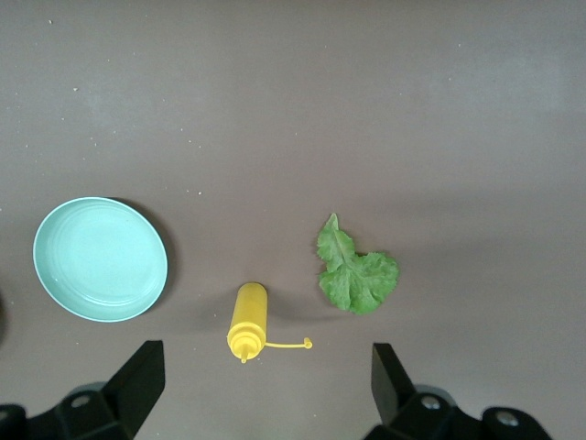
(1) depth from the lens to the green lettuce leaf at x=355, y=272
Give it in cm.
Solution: Depth: 55 centimeters.
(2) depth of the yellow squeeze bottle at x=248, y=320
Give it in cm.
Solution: Depth: 45 centimeters.
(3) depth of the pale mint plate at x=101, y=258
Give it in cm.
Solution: Depth: 55 centimeters.
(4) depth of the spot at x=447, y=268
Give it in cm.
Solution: Depth: 57 centimeters.
